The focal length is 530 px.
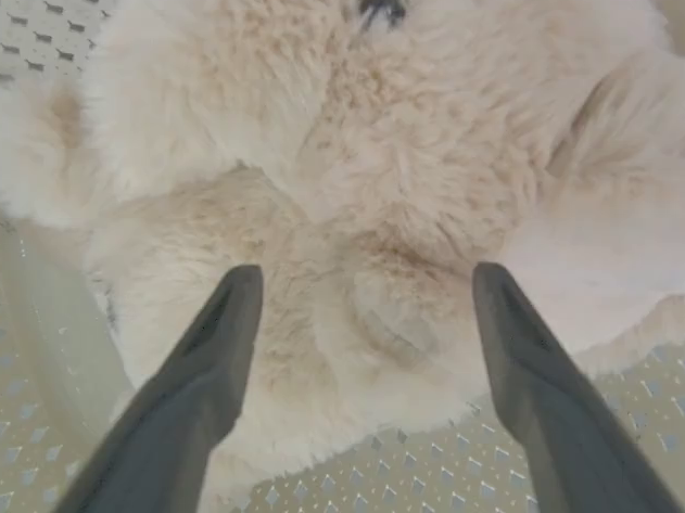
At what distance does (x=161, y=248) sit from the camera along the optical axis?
0.147 m

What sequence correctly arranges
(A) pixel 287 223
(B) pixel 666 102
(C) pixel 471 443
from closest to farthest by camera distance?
(B) pixel 666 102 < (A) pixel 287 223 < (C) pixel 471 443

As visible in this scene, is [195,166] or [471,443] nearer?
[195,166]

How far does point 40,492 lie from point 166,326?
13.5cm

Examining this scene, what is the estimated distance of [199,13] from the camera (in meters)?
0.114

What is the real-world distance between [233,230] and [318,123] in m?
0.041

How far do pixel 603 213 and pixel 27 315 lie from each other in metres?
0.249

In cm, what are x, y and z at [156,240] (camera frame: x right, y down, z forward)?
(-5.0, -0.4, 14.7)

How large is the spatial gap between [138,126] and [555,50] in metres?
0.093

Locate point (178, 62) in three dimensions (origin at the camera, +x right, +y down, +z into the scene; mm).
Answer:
(-35, -42, 117)

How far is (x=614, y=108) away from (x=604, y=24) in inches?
0.71

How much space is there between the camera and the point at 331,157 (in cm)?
11.8

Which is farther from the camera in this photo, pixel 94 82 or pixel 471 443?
pixel 471 443

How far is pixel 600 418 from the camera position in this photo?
0.068 meters

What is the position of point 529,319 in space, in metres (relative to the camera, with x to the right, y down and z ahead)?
(0.030, 0.010, 0.085)

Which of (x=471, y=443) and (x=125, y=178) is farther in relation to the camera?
(x=471, y=443)

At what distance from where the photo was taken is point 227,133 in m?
0.122

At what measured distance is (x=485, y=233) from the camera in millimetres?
118

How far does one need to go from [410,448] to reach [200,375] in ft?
0.627

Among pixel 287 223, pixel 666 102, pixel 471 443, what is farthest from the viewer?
pixel 471 443

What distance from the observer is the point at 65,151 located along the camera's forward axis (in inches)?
5.07

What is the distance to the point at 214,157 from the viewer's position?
0.129 m

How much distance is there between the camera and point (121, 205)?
0.142 meters
